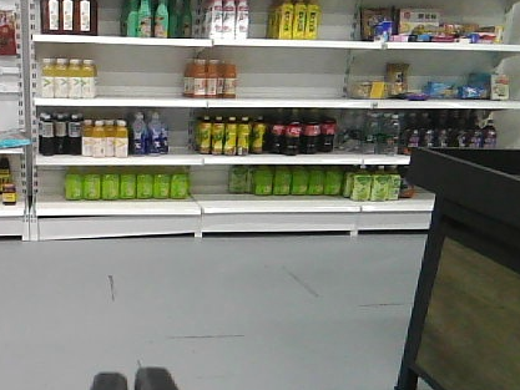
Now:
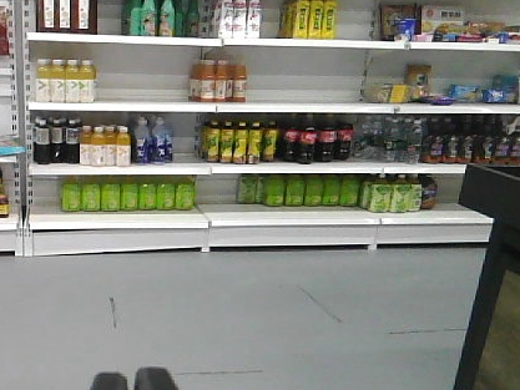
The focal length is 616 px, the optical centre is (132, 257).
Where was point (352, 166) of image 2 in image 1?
[335, 157]
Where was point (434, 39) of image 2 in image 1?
[409, 39]
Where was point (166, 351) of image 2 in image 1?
[159, 321]
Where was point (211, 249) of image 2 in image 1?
[203, 235]
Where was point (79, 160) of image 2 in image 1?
[81, 151]
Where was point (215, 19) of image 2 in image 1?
[206, 21]
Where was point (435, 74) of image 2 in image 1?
[413, 72]
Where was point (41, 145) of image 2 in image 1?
[46, 138]
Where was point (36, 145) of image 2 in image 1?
[42, 138]
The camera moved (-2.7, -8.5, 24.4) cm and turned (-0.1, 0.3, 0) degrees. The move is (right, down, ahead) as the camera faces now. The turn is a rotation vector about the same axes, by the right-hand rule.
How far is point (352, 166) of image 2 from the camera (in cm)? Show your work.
Same point in image 1: (335, 157)
Lens distortion: small
Corrected for the turn = (335, 157) rotated by (0.1, -0.3, 0) degrees = (331, 156)
Parallax in x = 331 - 352 = -21 px
Pixels from centre = 331 - 132 = 199 px
Depth = (focal length · move right - pixels from centre · move ahead) / parallax = (616 · (-2.7) - 199 · 24.4) / (-21) = (-1663.2 - 4855.6) / (-21) = -6518.8 / (-21) = 310.4 cm
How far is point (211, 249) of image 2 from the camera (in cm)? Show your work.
Same point in image 1: (203, 235)
Lens distortion: small
Corrected for the turn = (203, 235) rotated by (0.1, -0.3, 0) degrees = (200, 234)
Parallax in y = 234 - 249 = -15 px
Pixels from centre = 234 - 257 = -23 px
Depth = (focal length · move down - pixels from centre · move ahead) / parallax = (616 · (-8.5) - (-23) · 24.4) / (-15) = (-5236 - (-561.2)) / (-15) = -4674.8 / (-15) = 311.7 cm
